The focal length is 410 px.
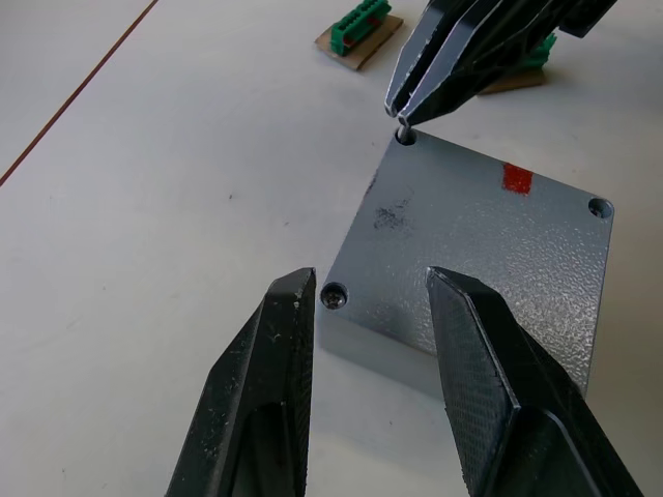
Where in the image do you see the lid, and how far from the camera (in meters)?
[488,233], 0.122 meters

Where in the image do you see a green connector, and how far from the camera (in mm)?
[355,29], 218 mm

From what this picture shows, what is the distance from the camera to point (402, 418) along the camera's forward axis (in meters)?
0.15

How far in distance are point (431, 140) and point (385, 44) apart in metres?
0.13

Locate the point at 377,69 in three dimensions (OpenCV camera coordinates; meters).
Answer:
(0.025, -0.098, 0.225)

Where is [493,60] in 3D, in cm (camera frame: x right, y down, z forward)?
(5.0, -5.8, 12.5)

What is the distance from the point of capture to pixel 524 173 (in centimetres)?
13.0

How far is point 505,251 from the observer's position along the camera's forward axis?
4.72 inches

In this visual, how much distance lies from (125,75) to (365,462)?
218mm

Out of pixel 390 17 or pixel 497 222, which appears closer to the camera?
pixel 497 222

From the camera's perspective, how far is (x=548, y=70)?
23.0cm

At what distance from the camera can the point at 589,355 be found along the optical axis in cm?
10.7

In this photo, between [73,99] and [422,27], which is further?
[73,99]

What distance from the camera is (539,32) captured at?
125mm

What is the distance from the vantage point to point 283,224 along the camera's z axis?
0.591 feet

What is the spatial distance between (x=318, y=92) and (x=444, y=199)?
119mm

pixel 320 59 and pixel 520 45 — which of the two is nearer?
pixel 520 45

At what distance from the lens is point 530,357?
0.210 feet

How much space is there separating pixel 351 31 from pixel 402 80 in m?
0.11
